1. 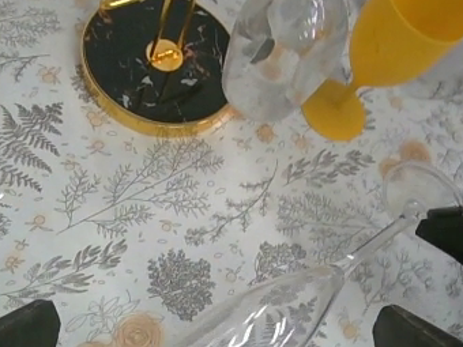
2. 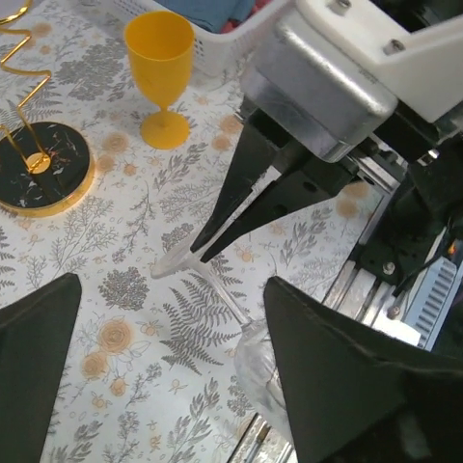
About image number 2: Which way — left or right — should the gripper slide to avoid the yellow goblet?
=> right
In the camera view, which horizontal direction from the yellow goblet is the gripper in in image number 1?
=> left
